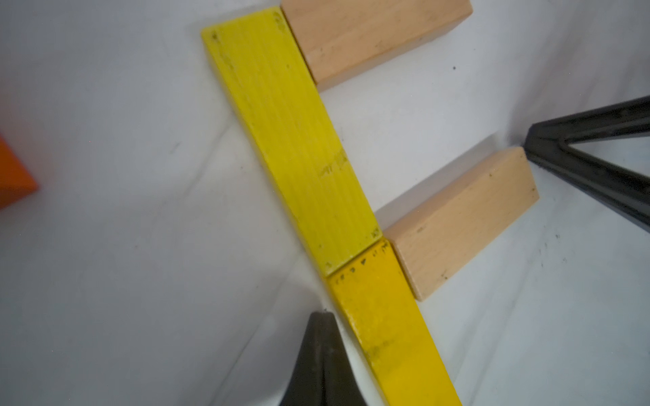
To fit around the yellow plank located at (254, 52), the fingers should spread 2.7 cm.
